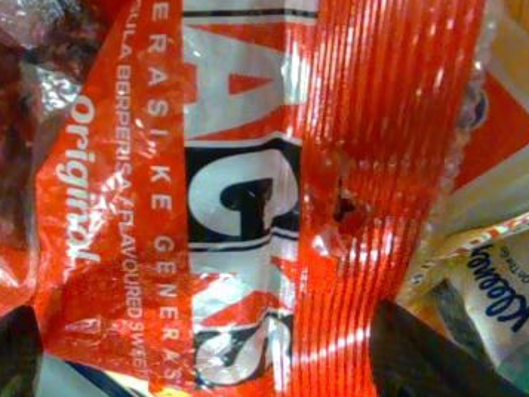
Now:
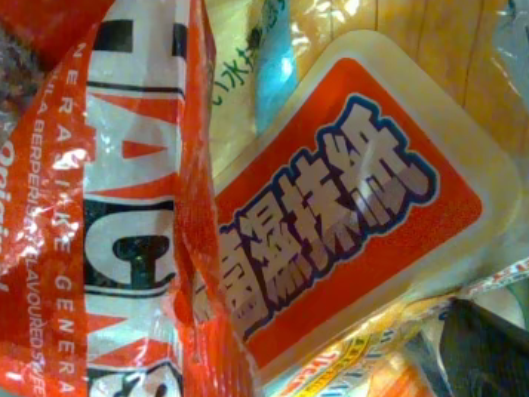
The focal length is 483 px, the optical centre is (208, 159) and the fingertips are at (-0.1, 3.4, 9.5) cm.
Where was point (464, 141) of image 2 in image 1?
[519, 60]
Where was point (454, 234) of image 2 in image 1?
[501, 160]
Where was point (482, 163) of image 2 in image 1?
out of view
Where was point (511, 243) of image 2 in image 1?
out of view
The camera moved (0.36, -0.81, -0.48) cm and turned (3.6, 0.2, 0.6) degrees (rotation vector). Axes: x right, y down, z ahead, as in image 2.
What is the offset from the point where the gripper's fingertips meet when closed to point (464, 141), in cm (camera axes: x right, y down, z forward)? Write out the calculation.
In image 1: (519, 60)
Lens distortion: small
With the camera's turn undone = (519, 60) rotated by (-3.6, -0.2, -0.6) degrees = (512, 88)
Shift in y = 88 - 141 = -53 px
Pixels from centre = 88 - 159 = -71 px
Depth = (focal length * move down - pixels from centre * move ahead) / shift = (483 * (-0.81) - (-71) * (-0.48)) / (-53) = (-391.23 - 34.08) / (-53) = -425.31 / (-53) = 8.0 cm
Right of the camera = (x - centre x) * depth / focal length = (464 - 208) * 8.0 / 483 = 4.2 cm
Down from the camera = (y - centre y) * depth / focal length = (141 - 159) * 8.0 / 483 = -0.3 cm
From the fingertips = (right, down, depth) - fingertips = (4.2, -0.3, 8.0) - (-0.1, 3.4, 9.5) = (4.3, -3.7, -1.5) cm
Between the fingers? no
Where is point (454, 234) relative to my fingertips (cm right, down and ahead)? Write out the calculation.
In image 1: (501, 160)
Lens distortion: small
With the camera's turn undone = (501, 160) rotated by (-3.6, -0.2, -0.6) degrees = (499, 187)
Shift in y = 187 - 234 = -47 px
Pixels from centre = 187 - 159 = 28 px
Depth = (focal length * move down - pixels from centre * move ahead) / shift = (483 * (-0.81) - 28 * (-0.48)) / (-47) = (-391.23 - (-13.44)) / (-47) = -377.79 / (-47) = 8.0 cm
Right of the camera = (x - centre x) * depth / focal length = (454 - 208) * 8.0 / 483 = 4.1 cm
Down from the camera = (y - centre y) * depth / focal length = (234 - 159) * 8.0 / 483 = 1.2 cm
From the fingertips = (right, down, depth) - fingertips = (4.1, 1.2, 8.0) - (-0.1, 3.4, 9.5) = (4.2, -2.2, -1.5) cm
Between the fingers? no
